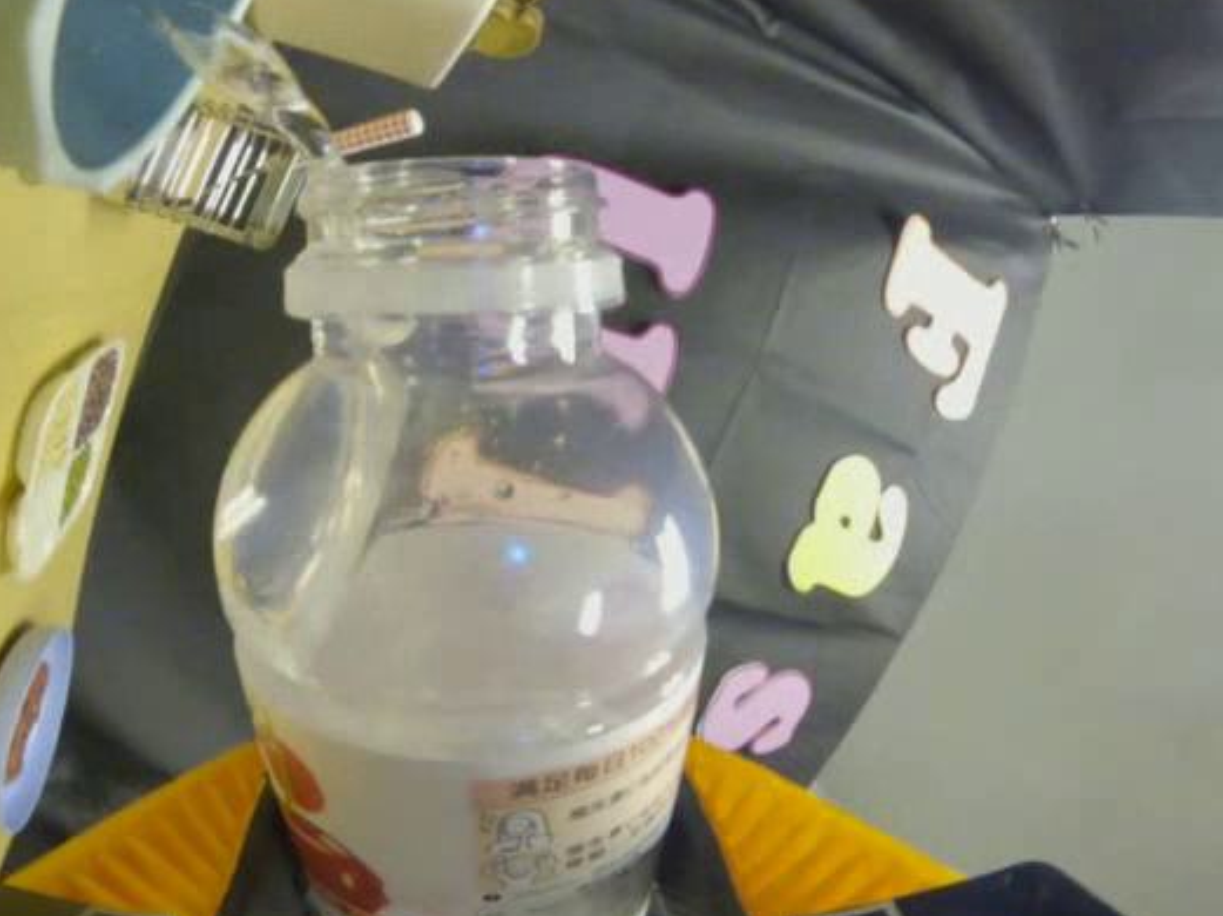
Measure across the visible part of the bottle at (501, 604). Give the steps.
Real size ≈ 6.0 cm
Opposite edges: (226, 604), (707, 604)
Size in pixels = 707 − 226 = 481 px
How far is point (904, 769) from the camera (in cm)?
140.0
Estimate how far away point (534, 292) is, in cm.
8.4
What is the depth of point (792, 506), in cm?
107.6
